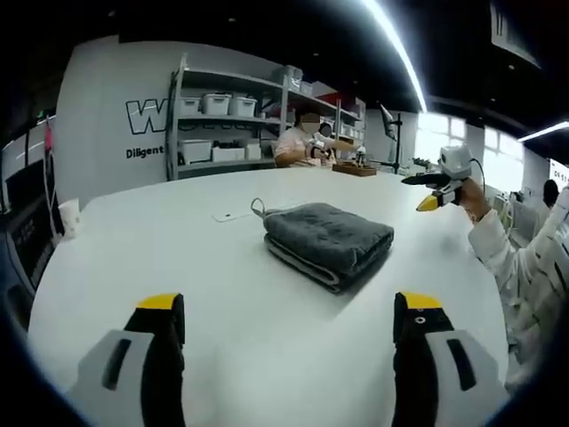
I'd like the distance from the camera to the person @ (299,142). Use a full sentence.
The picture puts the person @ (299,142) at a depth of 61.6 inches.
Which of the two, the white table @ (178,258) or the wooden tray @ (354,168), is further from the camera? Use a full sentence.
In this photo, of the white table @ (178,258) and the wooden tray @ (354,168), the more distant one is the wooden tray.
Compute the depth of the spot at pixel (193,339) in camera coordinates. Use a full sentence.
The spot at pixel (193,339) lies at roughly 5.2 inches from the camera.
what depth is the grey towel @ (329,238) at
Use a full sentence.
The distance between the lens and the grey towel @ (329,238) is 10.0 inches.
how far behind the spot at pixel (284,252), depth-wise, is the spot at pixel (373,202)? Use a full sentence.
Subtracting the depth of the spot at pixel (284,252) from that of the spot at pixel (373,202) gives 13.6 inches.
Is the distance from the camera to the spot at pixel (314,330) greater than the distance to the spot at pixel (373,74)? True or false?
False
distance camera the spot at pixel (192,124)
Use a full sentence.
Measured from the camera, the spot at pixel (192,124) is 85.2 inches away.
